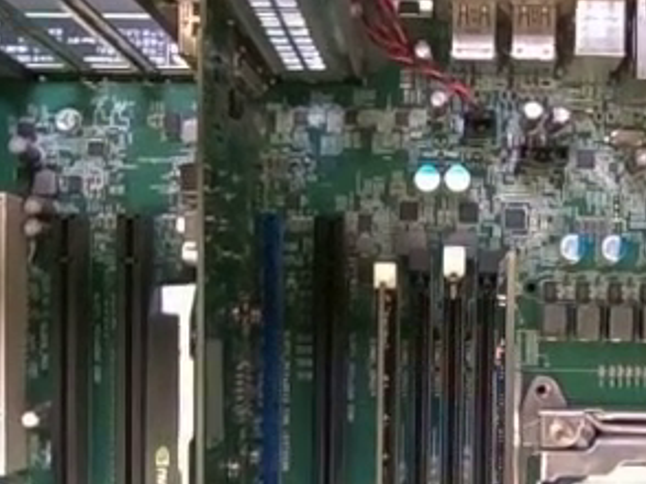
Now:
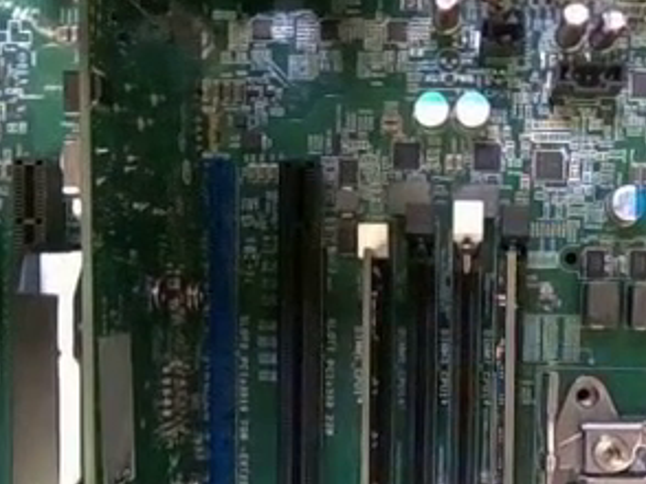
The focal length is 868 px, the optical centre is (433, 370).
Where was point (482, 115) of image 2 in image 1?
[465, 182]
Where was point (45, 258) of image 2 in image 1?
[165, 289]
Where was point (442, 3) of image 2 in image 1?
[435, 101]
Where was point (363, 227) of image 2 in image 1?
[378, 265]
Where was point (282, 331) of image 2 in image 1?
[317, 341]
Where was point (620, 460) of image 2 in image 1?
[568, 438]
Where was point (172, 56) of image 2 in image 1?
[244, 145]
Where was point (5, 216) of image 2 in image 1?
[108, 256]
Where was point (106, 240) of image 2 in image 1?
[210, 277]
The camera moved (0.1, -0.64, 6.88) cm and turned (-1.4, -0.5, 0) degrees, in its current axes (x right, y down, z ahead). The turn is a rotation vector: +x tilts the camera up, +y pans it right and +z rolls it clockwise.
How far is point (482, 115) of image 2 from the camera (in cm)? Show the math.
Match in image 1: (465, 182)
Lens distortion: small
Without the rotation = (465, 182) rotated by (1.4, 0.5, 0) degrees = (473, 160)
Shift in y = 160 - 115 = 45 px
Pixels from centre = 160 - 370 = -210 px
Depth = (focal length * move down - pixels from centre * move ahead) / shift = (868 * (-0.64) - (-210) * 6.88) / 45 = (-555.52 - (-1444.8)) / 45 = 889.28 / 45 = 19.8 cm
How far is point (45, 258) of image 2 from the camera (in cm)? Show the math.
Match in image 1: (165, 289)
Lens distortion: small
Without the rotation = (165, 289) rotated by (1.4, 0.5, 0) degrees = (173, 268)
Shift in x = 173 - 45 = 128 px
Pixels from centre = 173 - 433 = -260 px
Depth = (focal length * move right - pixels from centre * move ahead) / shift = (868 * 0.1 - (-260) * 6.88) / 128 = (86.8 - (-1788.8)) / 128 = 1875.6 / 128 = 14.7 cm
